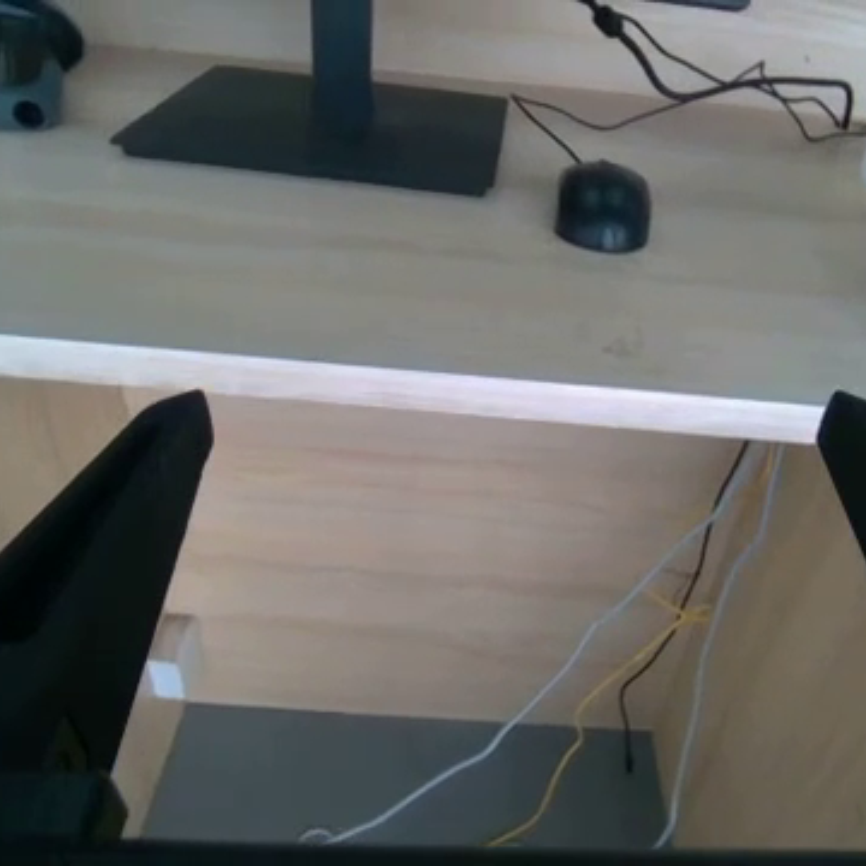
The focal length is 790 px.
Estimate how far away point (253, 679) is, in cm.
114.9
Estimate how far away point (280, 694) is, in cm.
116.4
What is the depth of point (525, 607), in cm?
103.6
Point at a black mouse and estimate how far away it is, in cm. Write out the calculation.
Location: (604, 193)
Endpoints: (559, 206), (650, 206)
Apparent size = 650 - 559 = 91 px
Physical size: about 4.9 cm
Depth = focal length * physical size / apparent size = 790 * 4.9 / 91 = 42.5 cm
